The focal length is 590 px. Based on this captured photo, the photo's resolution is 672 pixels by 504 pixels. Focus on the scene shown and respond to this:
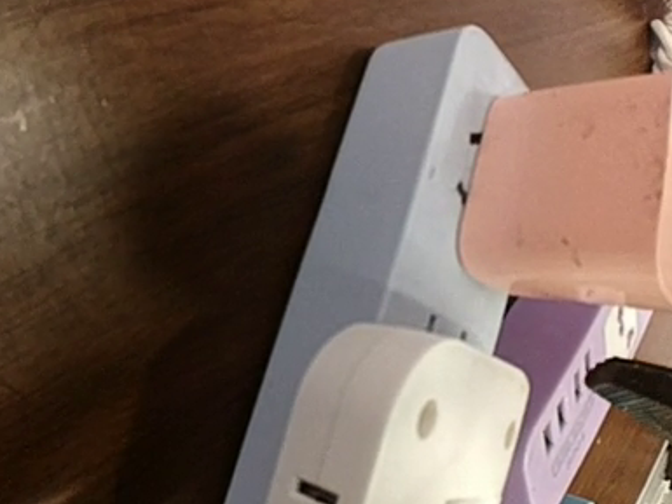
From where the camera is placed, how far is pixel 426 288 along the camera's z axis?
112mm

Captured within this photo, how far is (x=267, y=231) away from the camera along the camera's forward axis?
11.6 cm

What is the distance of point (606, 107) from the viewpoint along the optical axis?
0.100 m

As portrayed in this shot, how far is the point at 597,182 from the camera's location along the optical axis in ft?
0.319

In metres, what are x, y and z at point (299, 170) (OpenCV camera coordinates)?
(-0.008, -0.017, 0.121)

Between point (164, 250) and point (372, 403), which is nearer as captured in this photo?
point (372, 403)

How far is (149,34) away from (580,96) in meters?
0.080

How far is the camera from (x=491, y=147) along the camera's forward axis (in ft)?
0.380

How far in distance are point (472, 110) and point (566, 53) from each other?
4.91 inches

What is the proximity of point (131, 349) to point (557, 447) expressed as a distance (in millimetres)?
130

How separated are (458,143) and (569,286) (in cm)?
3.6

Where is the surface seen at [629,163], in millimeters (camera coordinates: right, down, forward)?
(51, -16, 94)

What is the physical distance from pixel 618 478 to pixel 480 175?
32.7 centimetres

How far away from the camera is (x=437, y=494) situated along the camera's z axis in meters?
0.084

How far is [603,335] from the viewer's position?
0.181m

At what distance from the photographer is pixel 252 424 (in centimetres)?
11.4

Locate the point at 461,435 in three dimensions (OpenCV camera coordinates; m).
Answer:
(0.020, 0.029, 0.087)

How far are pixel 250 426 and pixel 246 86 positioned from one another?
0.220 ft

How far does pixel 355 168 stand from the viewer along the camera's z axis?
4.67 inches

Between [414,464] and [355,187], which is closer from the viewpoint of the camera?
[414,464]
